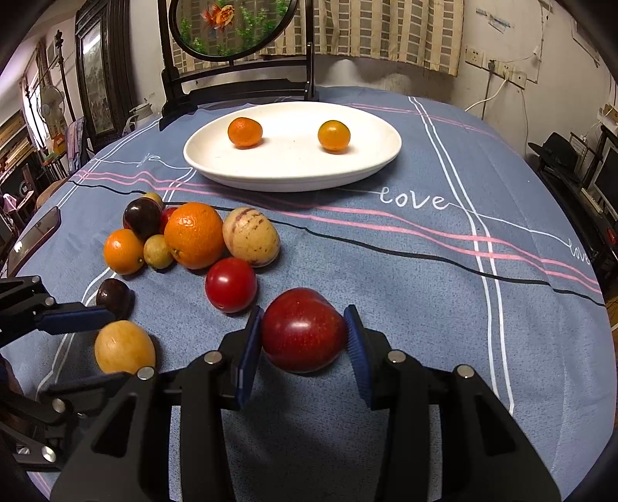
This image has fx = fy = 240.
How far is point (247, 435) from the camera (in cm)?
9.0
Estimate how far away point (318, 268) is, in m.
0.154
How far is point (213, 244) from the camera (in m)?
0.145
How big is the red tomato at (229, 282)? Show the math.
Real size ≈ 3.1 cm
Edges: (219, 261), (243, 309)
Size in the image = √((243 − 219)² + (309 − 261)²) = 54 px
